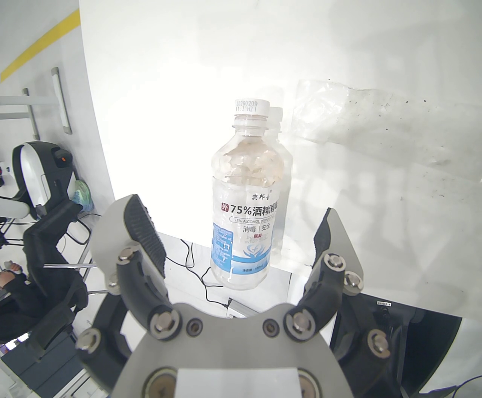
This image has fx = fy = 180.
gripper opening for the white label at (243,212): 6 centimetres
